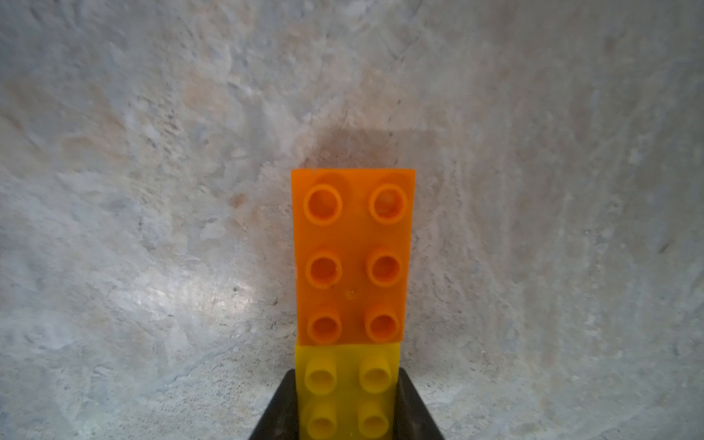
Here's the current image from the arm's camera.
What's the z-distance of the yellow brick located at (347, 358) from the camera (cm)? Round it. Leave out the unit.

8

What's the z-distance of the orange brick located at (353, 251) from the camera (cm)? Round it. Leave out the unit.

7

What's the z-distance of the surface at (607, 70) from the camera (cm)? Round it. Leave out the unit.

9

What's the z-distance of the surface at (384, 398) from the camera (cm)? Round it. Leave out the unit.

8

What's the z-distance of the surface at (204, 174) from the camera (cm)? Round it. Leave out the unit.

8

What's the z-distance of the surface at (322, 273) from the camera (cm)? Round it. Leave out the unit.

7

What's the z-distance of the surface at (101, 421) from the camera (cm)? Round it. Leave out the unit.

10

